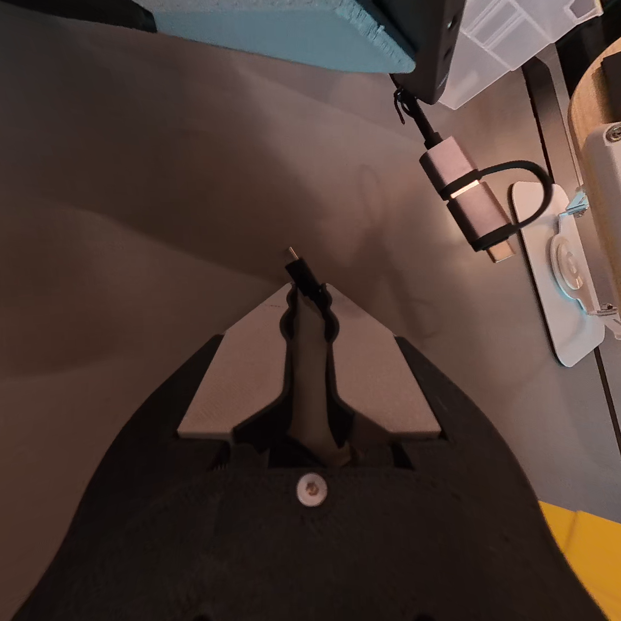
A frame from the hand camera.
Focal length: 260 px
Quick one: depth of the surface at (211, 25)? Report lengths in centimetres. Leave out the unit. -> 6.1
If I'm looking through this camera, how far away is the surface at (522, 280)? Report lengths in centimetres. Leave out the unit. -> 28.9
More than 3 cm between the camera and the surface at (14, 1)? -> Yep
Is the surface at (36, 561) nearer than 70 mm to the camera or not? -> Nope
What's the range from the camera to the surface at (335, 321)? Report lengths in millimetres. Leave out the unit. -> 104
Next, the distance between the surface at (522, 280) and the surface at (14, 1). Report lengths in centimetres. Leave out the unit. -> 38.2
